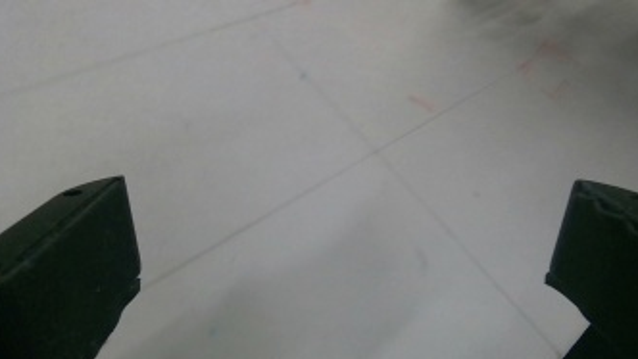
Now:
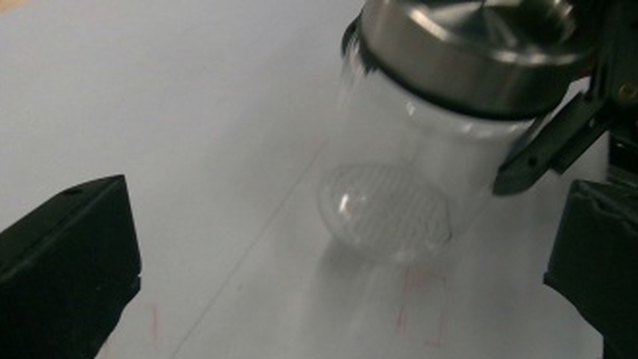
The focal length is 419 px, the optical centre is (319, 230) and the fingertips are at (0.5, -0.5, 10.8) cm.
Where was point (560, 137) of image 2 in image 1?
out of view
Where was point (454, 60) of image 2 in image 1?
out of view
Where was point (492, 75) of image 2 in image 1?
out of view
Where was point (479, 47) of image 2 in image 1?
out of view
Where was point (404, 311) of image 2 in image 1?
[529, 63]
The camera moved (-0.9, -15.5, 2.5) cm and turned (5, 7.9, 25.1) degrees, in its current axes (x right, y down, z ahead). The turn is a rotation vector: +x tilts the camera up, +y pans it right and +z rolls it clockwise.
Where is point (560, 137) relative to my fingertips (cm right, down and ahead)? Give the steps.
Match in image 1: out of view, so can't triangulate
Estimated depth ≈ 14.9 cm
Right of the camera ≈ 8.7 cm
Down from the camera ≈ -3.4 cm
Offset = (right, down, depth) − fingertips = (8.7, -3.4, 14.9) − (0.5, -0.5, 10.8) = (8.2, -2.9, 4.1) cm
Would closing now pinch that exact spot? no
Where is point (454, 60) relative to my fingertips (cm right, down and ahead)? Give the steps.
Match in image 1: out of view, so can't triangulate
Estimated depth ≈ 12.9 cm
Right of the camera = (x − centre x) × depth ÷ focal length = (454 − 319) × 12.9 ÷ 419 = 4.2 cm
Down from the camera = (y − centre y) × depth ÷ focal length = (60 − 230) × 12.9 ÷ 419 = -5.2 cm
Offset = (right, down, depth) − fingertips = (4.2, -5.2, 12.9) − (0.5, -0.5, 10.8) = (3.7, -4.7, 2.1) cm
Would closing now pinch that exact spot? no
